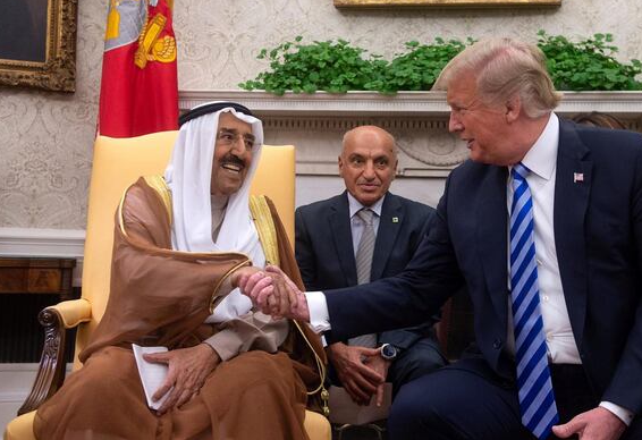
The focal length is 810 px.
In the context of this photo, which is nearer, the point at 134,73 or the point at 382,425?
the point at 382,425

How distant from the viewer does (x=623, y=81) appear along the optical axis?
14.2ft

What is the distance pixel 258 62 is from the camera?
525 cm

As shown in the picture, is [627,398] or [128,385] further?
[128,385]

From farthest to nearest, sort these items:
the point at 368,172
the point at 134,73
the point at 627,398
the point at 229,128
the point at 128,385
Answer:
the point at 134,73 > the point at 368,172 > the point at 229,128 > the point at 128,385 > the point at 627,398

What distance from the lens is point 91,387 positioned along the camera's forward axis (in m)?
2.24

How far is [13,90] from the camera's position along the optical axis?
514cm

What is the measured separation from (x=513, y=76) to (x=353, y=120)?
2.58 meters

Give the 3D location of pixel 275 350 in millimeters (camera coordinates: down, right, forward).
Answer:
(420, -146, 2646)

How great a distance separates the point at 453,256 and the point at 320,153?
2.44m

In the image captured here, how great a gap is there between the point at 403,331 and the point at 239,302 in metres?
0.98

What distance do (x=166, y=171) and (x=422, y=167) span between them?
7.00 feet

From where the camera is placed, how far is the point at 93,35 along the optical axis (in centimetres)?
526

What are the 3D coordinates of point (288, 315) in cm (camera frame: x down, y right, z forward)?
(29, -10, 254)

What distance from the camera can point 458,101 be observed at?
225 cm

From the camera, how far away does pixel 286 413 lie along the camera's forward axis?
2314 millimetres

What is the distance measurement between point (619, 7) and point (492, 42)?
3.00 meters

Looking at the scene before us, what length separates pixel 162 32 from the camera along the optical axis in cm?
478

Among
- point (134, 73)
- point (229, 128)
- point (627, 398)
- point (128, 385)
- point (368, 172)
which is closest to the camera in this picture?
point (627, 398)

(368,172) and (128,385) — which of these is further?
(368,172)

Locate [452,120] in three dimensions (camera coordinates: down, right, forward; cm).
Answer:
(-28, 38, 231)

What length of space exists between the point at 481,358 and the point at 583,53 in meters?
2.68

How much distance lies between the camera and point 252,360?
8.02ft
